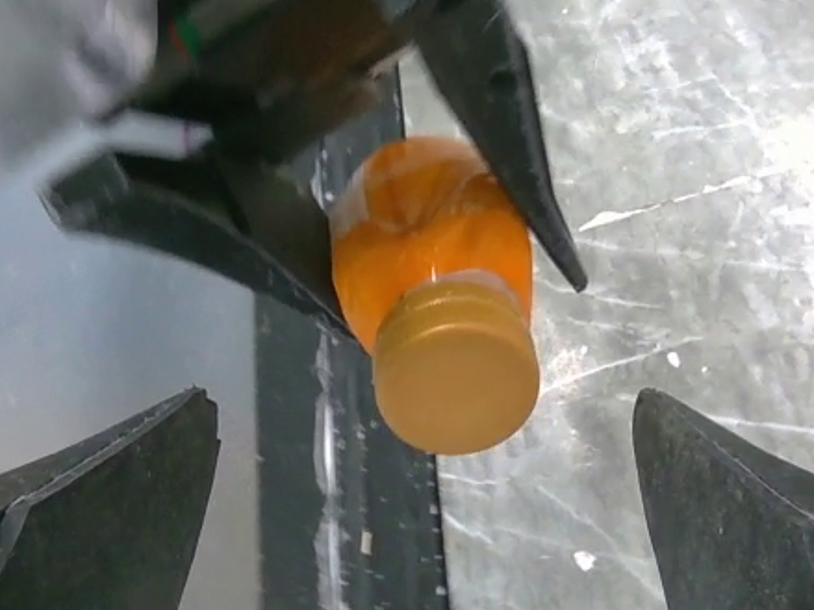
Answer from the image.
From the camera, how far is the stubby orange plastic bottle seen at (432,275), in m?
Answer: 0.186 m.
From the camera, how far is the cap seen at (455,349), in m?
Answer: 0.167 m.
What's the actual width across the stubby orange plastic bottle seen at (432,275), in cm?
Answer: 5.2 cm.
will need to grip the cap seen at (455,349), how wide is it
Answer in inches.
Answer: 1.5 in.
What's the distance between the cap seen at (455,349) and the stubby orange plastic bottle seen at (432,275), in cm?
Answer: 2.7 cm.
